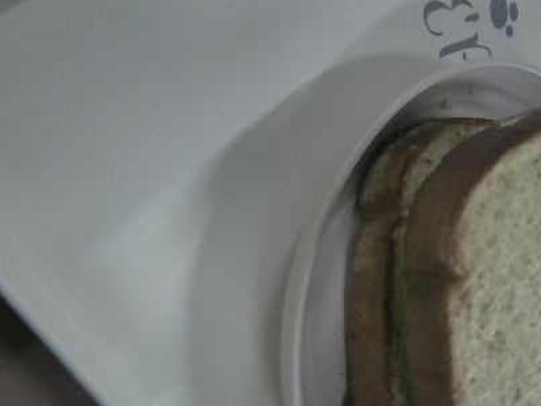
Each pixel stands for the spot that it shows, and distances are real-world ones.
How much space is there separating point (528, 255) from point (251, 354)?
91mm

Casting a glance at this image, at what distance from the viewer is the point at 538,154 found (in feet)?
0.62

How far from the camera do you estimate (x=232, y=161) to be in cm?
19.4

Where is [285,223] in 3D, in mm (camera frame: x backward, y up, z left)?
(-208, -7, -5)

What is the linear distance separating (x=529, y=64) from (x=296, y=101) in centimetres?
12.7

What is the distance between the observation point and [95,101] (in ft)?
0.55

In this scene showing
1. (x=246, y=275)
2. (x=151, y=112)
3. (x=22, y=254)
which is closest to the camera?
(x=22, y=254)

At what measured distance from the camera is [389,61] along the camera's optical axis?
231 millimetres

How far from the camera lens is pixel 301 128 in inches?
8.24

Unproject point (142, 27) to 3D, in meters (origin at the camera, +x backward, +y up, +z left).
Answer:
(-0.175, 0.049, 0.036)

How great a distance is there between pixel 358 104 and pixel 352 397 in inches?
4.03

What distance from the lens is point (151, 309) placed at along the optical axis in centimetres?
18.1

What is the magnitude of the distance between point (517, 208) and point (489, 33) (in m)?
0.11

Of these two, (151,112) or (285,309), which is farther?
(285,309)

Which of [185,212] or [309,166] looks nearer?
[185,212]

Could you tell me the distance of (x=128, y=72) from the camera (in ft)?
0.57

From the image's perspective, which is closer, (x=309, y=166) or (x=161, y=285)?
(x=161, y=285)

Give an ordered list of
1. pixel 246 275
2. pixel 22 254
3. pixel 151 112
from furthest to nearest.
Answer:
pixel 246 275
pixel 151 112
pixel 22 254

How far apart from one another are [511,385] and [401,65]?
118 millimetres

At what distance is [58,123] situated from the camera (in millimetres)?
162

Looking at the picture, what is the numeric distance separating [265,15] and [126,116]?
0.06m

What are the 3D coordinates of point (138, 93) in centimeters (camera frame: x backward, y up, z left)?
(-17.5, 3.0, 3.7)

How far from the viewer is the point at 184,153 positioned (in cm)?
18.4
